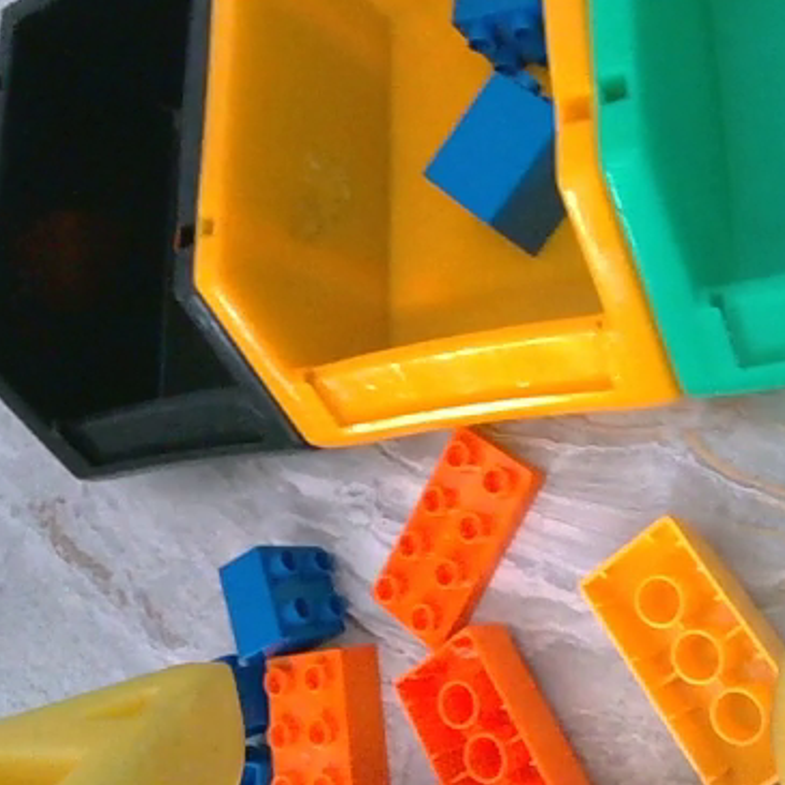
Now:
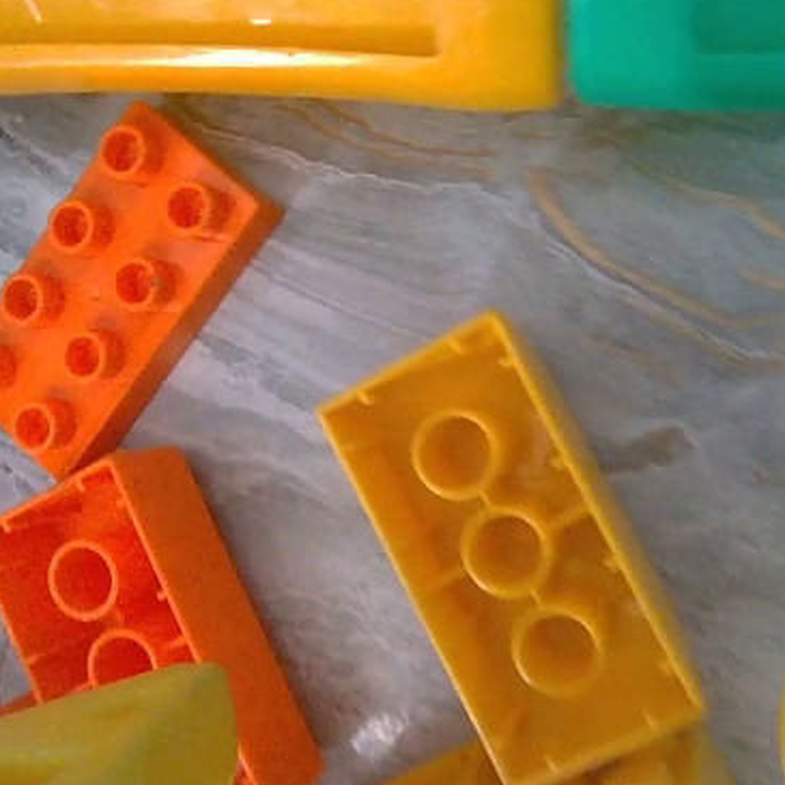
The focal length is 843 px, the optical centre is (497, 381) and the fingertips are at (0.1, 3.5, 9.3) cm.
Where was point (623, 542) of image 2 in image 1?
[766, 642]
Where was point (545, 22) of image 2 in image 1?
[662, 365]
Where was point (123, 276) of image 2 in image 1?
[462, 525]
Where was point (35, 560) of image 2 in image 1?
[431, 694]
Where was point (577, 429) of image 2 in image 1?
[734, 580]
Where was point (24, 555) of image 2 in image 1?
[424, 693]
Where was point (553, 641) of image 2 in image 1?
[736, 714]
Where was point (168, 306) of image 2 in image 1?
[487, 538]
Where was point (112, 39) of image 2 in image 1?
[453, 404]
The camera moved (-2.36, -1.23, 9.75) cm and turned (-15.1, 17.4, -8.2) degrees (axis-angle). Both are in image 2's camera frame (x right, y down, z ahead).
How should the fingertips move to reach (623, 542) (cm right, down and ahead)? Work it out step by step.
Match in image 1: (766, 642)
Lens distortion: small
Corrected for the turn = (766, 642) rotated by (15.1, -17.4, 8.2) degrees = (474, 420)
Shift in x = 474 - 623 = -149 px
Pixels from centre = 474 - 497 = -23 px
Depth = (focal length · move right - pixels from centre · move ahead) / shift = (843 · (-2.36) - (-23) · 9.75) / (-149) = (-1989.48 - (-224.25)) / (-149) = -1765.23 / (-149) = 11.8 cm
Right of the camera = (x - centre x) · depth / focal length = (623 - 497) · 11.8 / 843 = 1.8 cm
Down from the camera = (y - centre y) · depth / focal length = (542 - 381) · 11.8 / 843 = 2.3 cm
From the fingertips = (right, down, depth) - fingertips = (1.8, 2.3, 11.8) - (0.1, 3.5, 9.3) = (1.7, -1.2, 2.5) cm
Between the fingers? no
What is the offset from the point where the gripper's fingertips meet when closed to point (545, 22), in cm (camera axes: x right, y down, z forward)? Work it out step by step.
Match in image 1: (662, 365)
Lens distortion: small
Corrected for the turn = (662, 365) rotated by (15.1, -17.4, 8.2) degrees = (421, 143)
Shift in x = 421 - 545 = -124 px
Pixels from centre = 421 - 497 = -76 px
Depth = (focal length · move right - pixels from centre · move ahead) / shift = (843 · (-2.36) - (-76) · 9.75) / (-124) = (-1989.48 - (-741)) / (-124) = -1248.48 / (-124) = 10.1 cm
Right of the camera = (x - centre x) · depth / focal length = (545 - 497) · 10.1 / 843 = 0.6 cm
Down from the camera = (y - centre y) · depth / focal length = (22 - 381) · 10.1 / 843 = -4.3 cm
From the fingertips = (right, down, depth) - fingertips = (0.6, -4.3, 10.1) - (0.1, 3.5, 9.3) = (0.5, -7.8, 0.8) cm
Between the fingers? no
